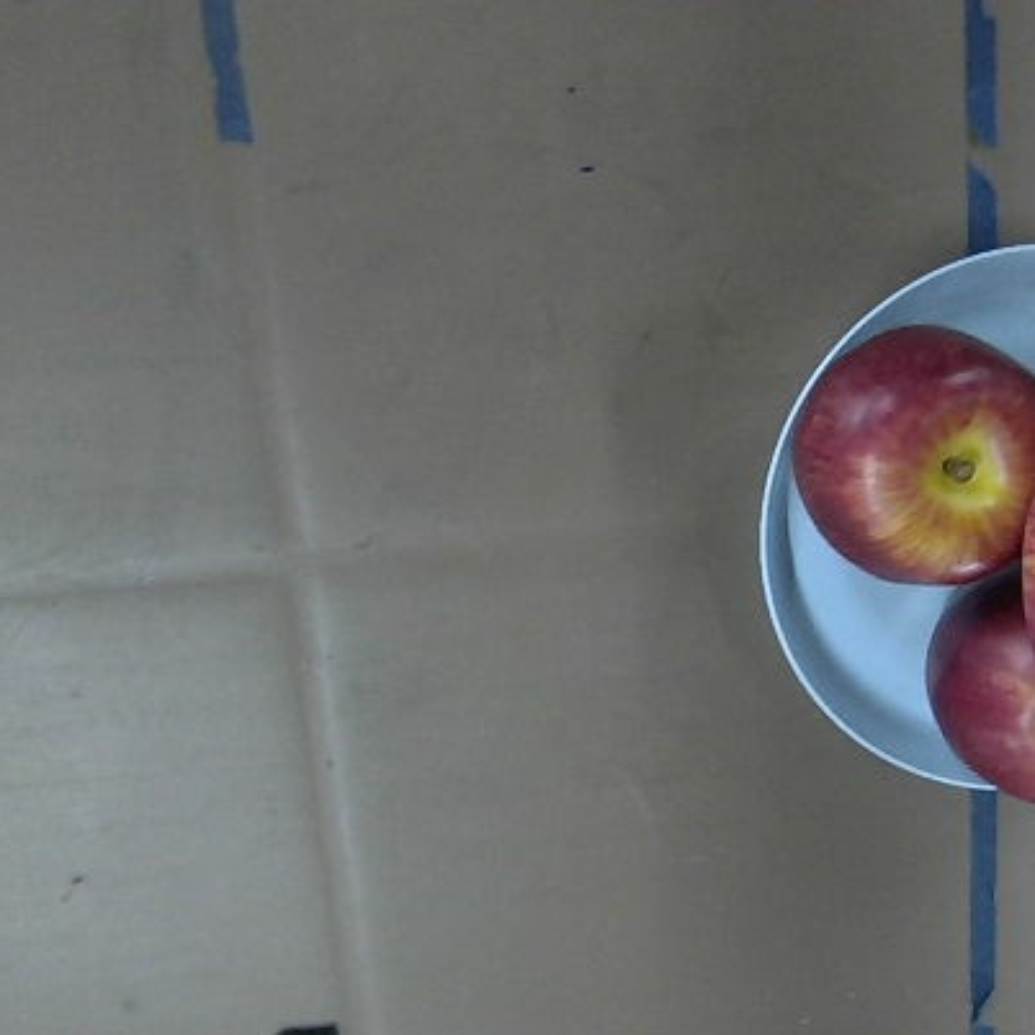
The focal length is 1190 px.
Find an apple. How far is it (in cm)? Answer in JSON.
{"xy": [925, 444], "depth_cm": 33.6}
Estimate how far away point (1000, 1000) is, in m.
0.458
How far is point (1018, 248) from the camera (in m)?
0.375
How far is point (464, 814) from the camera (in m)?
0.426
